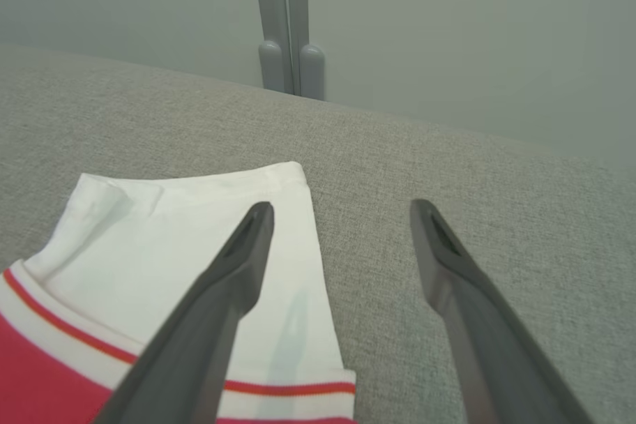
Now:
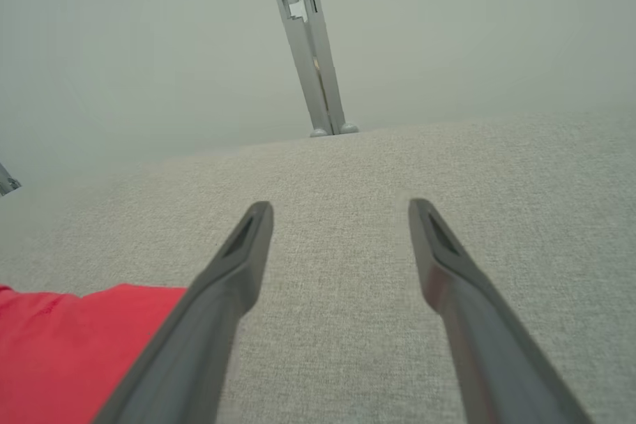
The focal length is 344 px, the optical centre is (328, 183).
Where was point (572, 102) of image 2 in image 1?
[573, 109]
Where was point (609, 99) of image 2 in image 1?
[615, 119]
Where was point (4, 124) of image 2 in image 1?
out of view
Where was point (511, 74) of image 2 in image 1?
[520, 51]
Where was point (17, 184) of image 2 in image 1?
out of view
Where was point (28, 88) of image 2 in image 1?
out of view
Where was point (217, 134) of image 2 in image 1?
[114, 10]
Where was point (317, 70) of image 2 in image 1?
out of view
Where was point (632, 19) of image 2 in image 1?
out of view
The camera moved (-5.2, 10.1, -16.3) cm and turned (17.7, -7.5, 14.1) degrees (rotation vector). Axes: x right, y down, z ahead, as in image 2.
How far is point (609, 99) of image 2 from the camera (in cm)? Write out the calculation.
In image 1: (615, 119)
Lens distortion: too large to triangulate
Depth by eye: about 62.5 cm
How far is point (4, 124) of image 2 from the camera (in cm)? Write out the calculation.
In image 1: out of view, so can't triangulate
Depth by eye: about 90.3 cm
